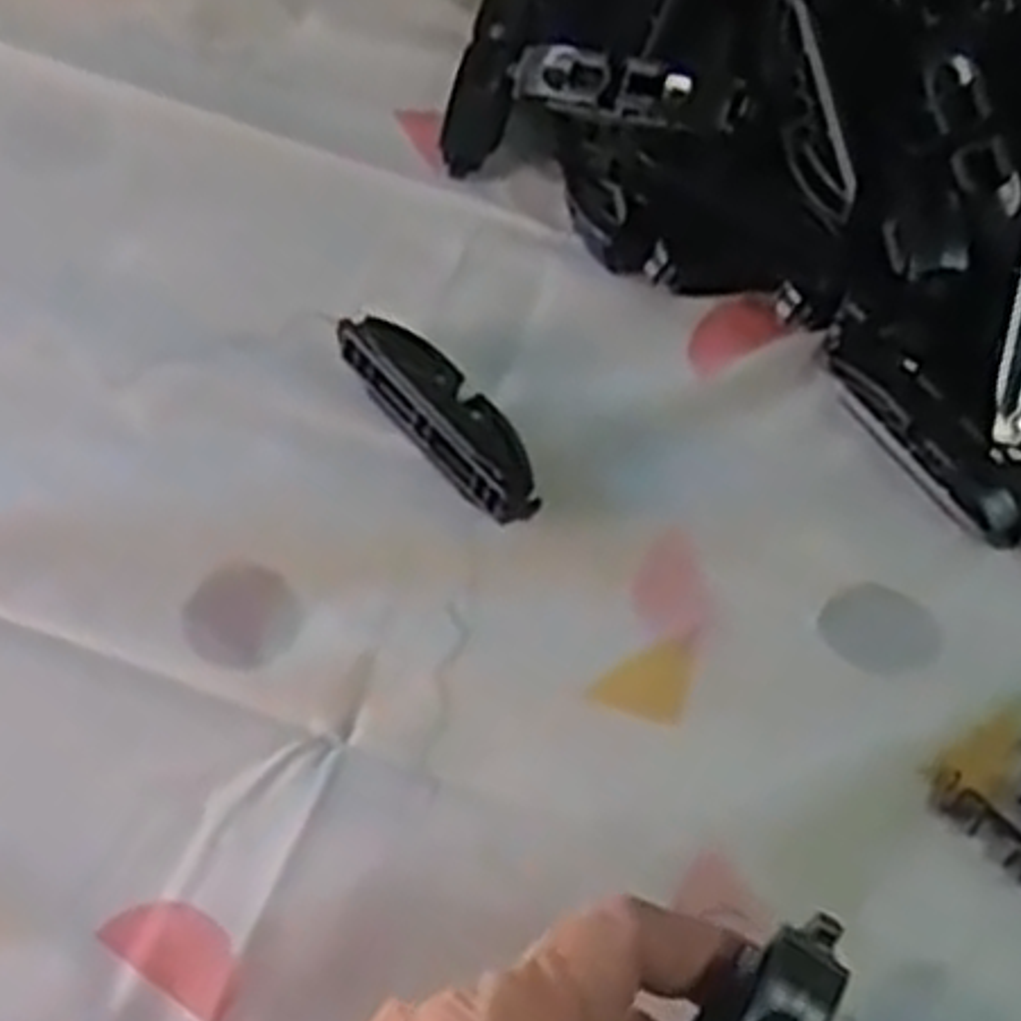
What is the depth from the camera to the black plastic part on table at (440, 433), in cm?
44.1
